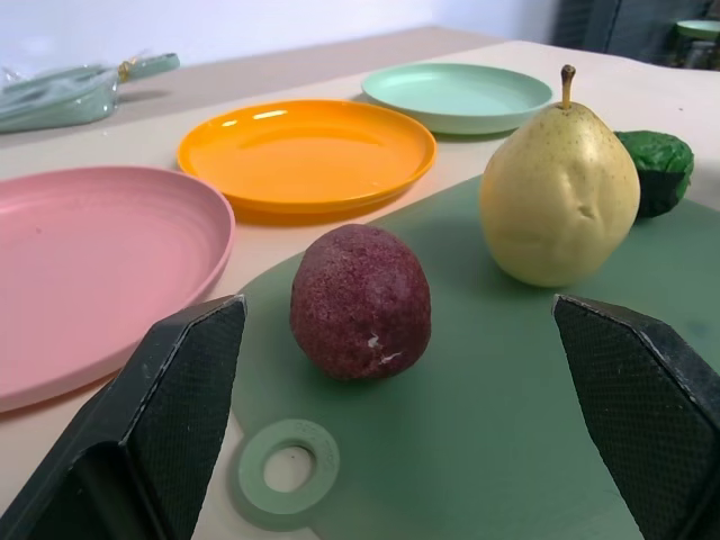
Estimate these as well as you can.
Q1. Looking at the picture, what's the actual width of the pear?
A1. roughly 2.6 inches

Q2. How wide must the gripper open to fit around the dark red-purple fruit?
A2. roughly 2.0 inches

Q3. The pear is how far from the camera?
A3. roughly 7.1 inches

